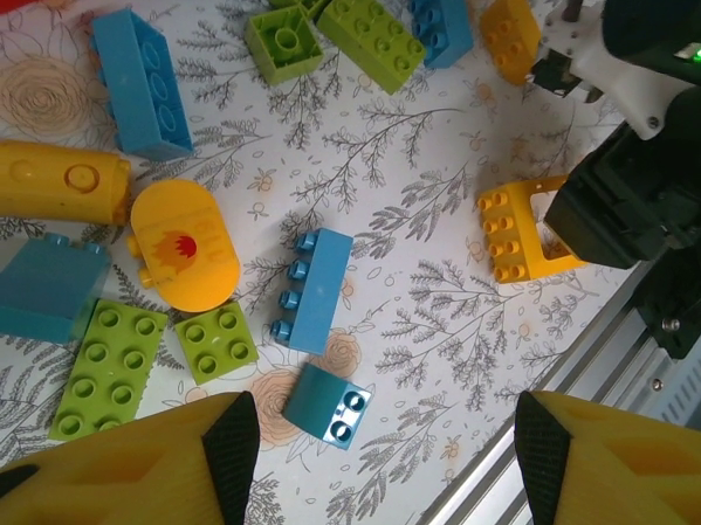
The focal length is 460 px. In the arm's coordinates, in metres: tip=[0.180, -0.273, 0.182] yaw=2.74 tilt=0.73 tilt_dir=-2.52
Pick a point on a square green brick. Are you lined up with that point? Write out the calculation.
Square green brick: at (219, 342)
Spot straight below the gripper: (259, 357)
Error right in the image ≈ -0.020 m
Error up in the image ≈ 0.008 m
Image right, in the arm's axes = (cos(yaw), sin(yaw)) = (cos(2.74), sin(2.74)) = (-0.920, 0.391)
Image up, in the arm's axes = (-sin(yaw), cos(yaw)) = (-0.391, -0.920)
Move = error right · image right + error up · image up = -0.020 · (-0.920, 0.391) + 0.008 · (-0.391, -0.920) = (0.015, -0.015) m
Goal = tip + move = (0.180, -0.273) + (0.015, -0.015) = (0.195, -0.288) m
Distance to move = √(0.015² + (-0.015)²) = 0.021 m
Lined up (within 0.02 m)? 0.021 ≥ 0.02, so no
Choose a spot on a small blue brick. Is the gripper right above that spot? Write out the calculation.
Small blue brick: at (329, 403)
Spot straight below the gripper: (259, 357)
Error right in the image ≈ 0.034 m
Error up in the image ≈ -0.025 m
Image right, in the arm's axes = (cos(yaw), sin(yaw)) = (cos(2.74), sin(2.74)) = (-0.920, 0.391)
Image up, in the arm's axes = (-sin(yaw), cos(yaw)) = (-0.391, -0.920)
Move = error right · image right + error up · image up = 0.034 · (-0.920, 0.391) + (-0.025) · (-0.391, -0.920) = (-0.022, 0.036) m
Goal = tip + move = (0.180, -0.273) + (-0.022, 0.036) = (0.158, -0.237) m
Distance to move = √((-0.022)² + 0.036²) = 0.042 m
Lined up (within 0.02 m)? 0.042 ≥ 0.02, so no
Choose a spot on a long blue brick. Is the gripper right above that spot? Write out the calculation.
Long blue brick: at (313, 289)
Spot straight below the gripper: (259, 357)
Error right in the image ≈ 0.024 m
Error up in the image ≈ 0.034 m
Image right, in the arm's axes = (cos(yaw), sin(yaw)) = (cos(2.74), sin(2.74)) = (-0.920, 0.391)
Image up, in the arm's axes = (-sin(yaw), cos(yaw)) = (-0.391, -0.920)
Move = error right · image right + error up · image up = 0.024 · (-0.920, 0.391) + 0.034 · (-0.391, -0.920) = (-0.035, -0.022) m
Goal = tip + move = (0.180, -0.273) + (-0.035, -0.022) = (0.145, -0.295) m
Distance to move = √((-0.035)² + (-0.022)²) = 0.041 m
Lined up (within 0.02 m)? 0.041 ≥ 0.02, so no
